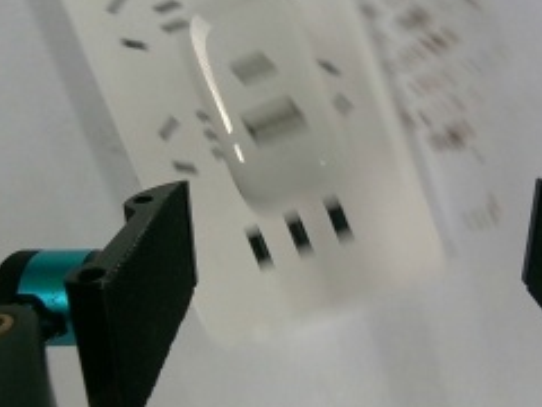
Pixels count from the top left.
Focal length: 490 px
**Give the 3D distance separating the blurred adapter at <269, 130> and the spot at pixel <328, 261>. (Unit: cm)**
4.7 centimetres

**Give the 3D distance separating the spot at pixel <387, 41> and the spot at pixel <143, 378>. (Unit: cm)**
14.3 centimetres

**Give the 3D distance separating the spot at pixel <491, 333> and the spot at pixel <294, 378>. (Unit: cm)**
8.1 centimetres

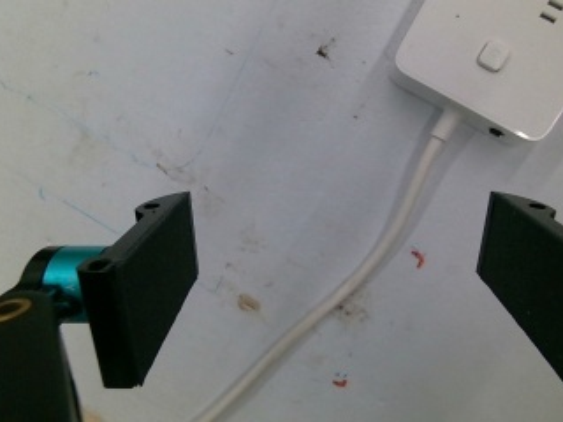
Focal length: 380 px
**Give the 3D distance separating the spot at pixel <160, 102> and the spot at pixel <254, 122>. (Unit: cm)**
6.4 centimetres

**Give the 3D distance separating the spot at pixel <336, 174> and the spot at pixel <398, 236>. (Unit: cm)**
5.2 centimetres

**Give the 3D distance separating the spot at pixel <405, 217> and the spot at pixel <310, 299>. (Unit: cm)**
7.9 centimetres

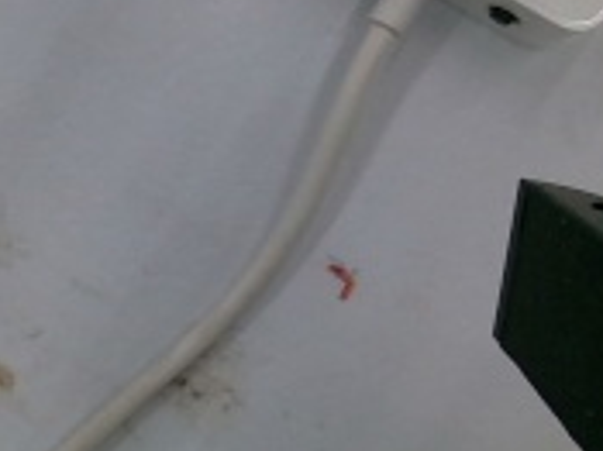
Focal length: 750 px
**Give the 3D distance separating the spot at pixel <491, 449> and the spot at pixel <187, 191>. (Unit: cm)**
11.7 centimetres

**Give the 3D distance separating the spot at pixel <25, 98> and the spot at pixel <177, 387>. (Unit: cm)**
9.8 centimetres

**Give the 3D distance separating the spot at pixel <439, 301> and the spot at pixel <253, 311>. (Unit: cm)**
5.4 centimetres

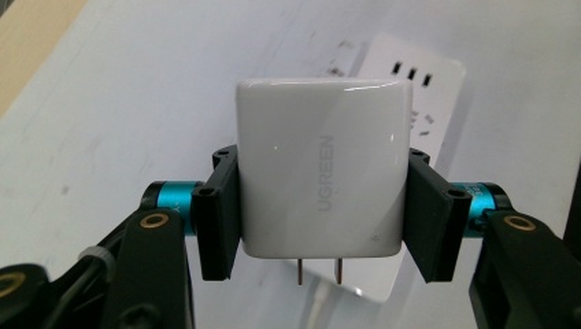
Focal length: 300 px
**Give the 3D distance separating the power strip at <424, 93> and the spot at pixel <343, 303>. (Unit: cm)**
18.7 centimetres

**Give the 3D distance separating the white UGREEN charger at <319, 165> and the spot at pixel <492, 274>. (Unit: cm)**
5.1 centimetres

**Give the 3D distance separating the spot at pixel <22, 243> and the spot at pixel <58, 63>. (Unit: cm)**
17.0 centimetres

